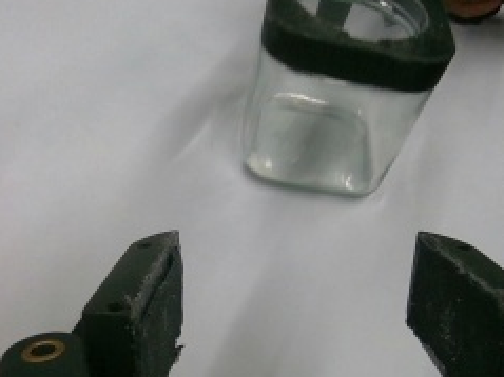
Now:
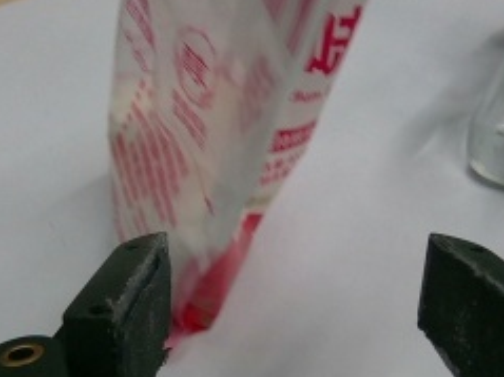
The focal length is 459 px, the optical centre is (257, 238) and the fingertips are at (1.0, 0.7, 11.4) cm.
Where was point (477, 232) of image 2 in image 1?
[259, 246]
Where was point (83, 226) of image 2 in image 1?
out of view
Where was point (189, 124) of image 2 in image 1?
out of view
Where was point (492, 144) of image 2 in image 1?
[272, 130]
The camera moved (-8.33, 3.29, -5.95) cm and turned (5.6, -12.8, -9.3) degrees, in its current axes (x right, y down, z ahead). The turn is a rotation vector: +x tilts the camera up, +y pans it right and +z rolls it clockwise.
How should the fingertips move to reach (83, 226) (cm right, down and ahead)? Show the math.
In image 1: out of view, so can't triangulate
Depth ≈ 23.4 cm
Right of the camera = (x - centre x) · depth / focal length = (83 - 257) · 23.4 / 459 = -8.9 cm
Down from the camera = (y - centre y) · depth / focal length = (226 - 238) · 23.4 / 459 = -0.6 cm
From the fingertips = (right, down, depth) - fingertips = (-8.9, -0.6, 23.4) - (1.0, 0.7, 11.4) = (-9.9, -1.3, 12.0) cm
Is that point where the fingertips would close? no
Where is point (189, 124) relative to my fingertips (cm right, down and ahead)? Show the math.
In image 1: out of view, so can't triangulate
Depth ≈ 14.0 cm
Right of the camera = (x - centre x) · depth / focal length = (189 - 257) · 14.0 / 459 = -2.1 cm
Down from the camera = (y - centre y) · depth / focal length = (124 - 238) · 14.0 / 459 = -3.5 cm
From the fingertips = (right, down, depth) - fingertips = (-2.1, -3.5, 14.0) - (1.0, 0.7, 11.4) = (-3.1, -4.2, 2.6) cm
Is that point where the fingertips would close? no
